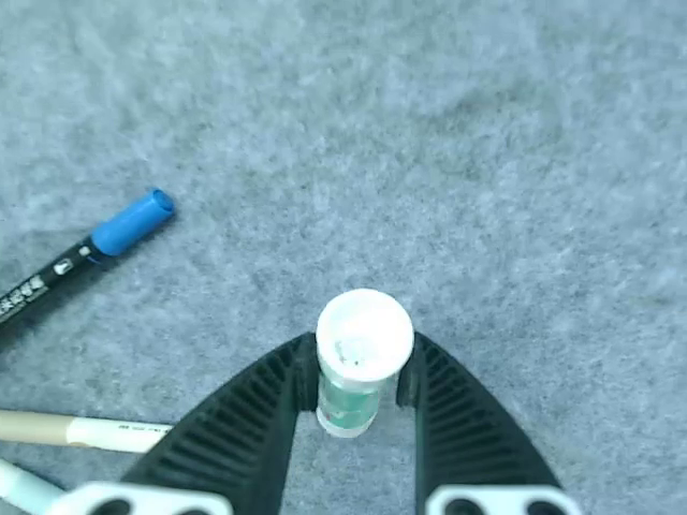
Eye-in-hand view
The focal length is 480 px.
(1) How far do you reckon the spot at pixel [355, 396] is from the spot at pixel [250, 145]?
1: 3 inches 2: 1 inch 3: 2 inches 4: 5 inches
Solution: 1: 3 inches
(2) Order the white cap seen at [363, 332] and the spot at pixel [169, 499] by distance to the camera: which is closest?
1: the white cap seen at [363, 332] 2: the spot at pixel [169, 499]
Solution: 2: the spot at pixel [169, 499]
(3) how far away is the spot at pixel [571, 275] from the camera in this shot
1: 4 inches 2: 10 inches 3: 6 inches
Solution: 3: 6 inches
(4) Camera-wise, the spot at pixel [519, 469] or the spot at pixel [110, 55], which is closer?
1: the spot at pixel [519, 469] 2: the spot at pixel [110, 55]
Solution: 1: the spot at pixel [519, 469]
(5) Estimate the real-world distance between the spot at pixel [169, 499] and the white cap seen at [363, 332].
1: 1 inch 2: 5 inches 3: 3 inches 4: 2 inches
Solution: 4: 2 inches
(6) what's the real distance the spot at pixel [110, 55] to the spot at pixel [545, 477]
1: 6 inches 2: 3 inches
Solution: 1: 6 inches
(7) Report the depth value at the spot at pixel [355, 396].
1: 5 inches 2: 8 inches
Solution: 1: 5 inches
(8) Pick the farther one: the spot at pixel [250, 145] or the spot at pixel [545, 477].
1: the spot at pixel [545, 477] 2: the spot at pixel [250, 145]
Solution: 2: the spot at pixel [250, 145]
